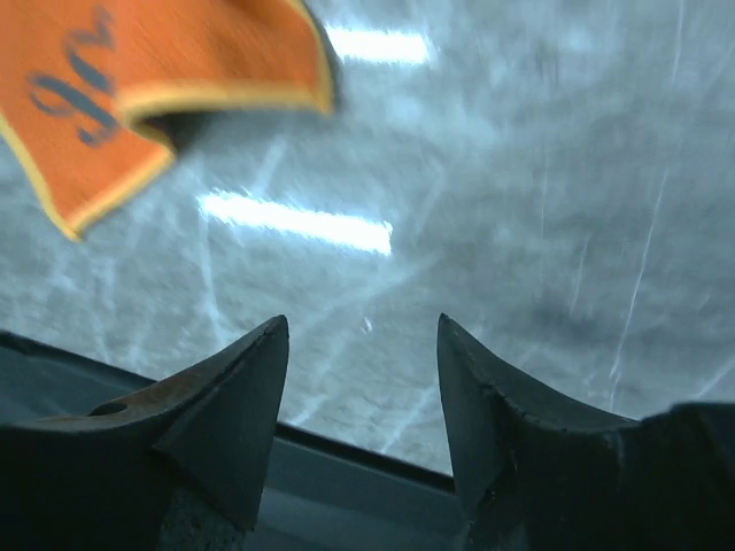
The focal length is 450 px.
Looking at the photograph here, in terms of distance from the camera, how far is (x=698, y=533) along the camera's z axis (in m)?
0.033

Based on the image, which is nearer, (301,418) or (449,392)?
(449,392)

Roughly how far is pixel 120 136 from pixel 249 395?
7.61 inches

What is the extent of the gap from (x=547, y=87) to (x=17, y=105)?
0.900 feet

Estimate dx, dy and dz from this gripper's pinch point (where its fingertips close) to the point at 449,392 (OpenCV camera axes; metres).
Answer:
(0.025, 0.014, -0.025)

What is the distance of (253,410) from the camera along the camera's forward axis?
0.109 m

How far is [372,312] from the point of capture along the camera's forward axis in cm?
22.2

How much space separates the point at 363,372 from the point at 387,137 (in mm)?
117

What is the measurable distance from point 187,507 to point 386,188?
0.155m

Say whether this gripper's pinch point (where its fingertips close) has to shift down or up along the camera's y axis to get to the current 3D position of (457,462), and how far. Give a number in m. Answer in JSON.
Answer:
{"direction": "down", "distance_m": 0.028}

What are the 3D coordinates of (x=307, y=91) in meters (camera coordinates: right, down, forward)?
(-0.028, -0.074, 0.183)

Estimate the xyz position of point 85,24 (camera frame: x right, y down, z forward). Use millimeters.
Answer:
(-144, -123, 221)

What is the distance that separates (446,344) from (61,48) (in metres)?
0.247

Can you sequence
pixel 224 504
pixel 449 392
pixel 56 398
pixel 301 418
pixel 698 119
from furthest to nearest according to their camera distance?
pixel 56 398
pixel 301 418
pixel 698 119
pixel 449 392
pixel 224 504

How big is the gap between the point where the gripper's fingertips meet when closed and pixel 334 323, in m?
0.082

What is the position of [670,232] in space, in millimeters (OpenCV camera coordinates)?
(116, -16, 177)

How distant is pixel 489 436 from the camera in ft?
0.261

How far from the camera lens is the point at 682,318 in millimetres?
184

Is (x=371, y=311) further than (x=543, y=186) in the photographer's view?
Yes

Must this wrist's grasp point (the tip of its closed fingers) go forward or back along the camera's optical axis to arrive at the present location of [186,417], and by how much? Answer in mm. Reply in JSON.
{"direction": "back", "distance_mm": 76}

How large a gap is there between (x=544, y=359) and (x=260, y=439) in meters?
0.139

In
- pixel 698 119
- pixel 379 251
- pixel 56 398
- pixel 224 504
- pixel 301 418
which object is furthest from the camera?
pixel 56 398

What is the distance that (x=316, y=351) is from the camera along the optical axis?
0.238 m

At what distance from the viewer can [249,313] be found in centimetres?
24.3

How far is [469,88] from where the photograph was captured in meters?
0.183

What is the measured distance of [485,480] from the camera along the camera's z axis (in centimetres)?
8.3
